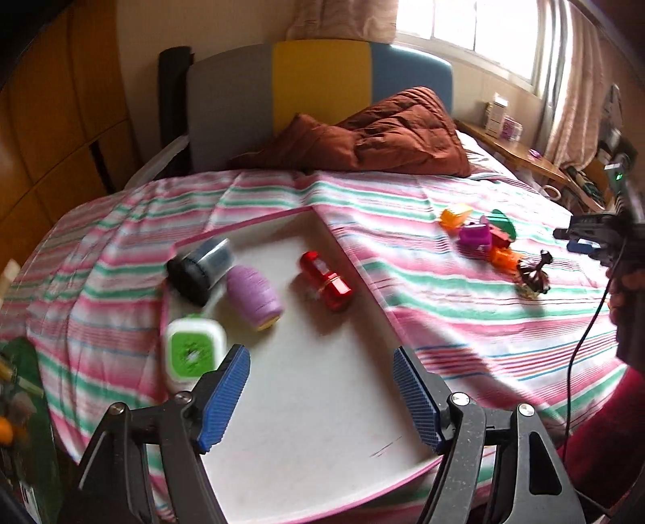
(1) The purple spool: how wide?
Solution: 0.038 meters
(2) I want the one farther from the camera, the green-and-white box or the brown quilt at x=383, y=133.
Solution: the brown quilt
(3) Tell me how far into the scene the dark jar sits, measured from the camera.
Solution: 0.216 meters
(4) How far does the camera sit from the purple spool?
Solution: 0.212 meters
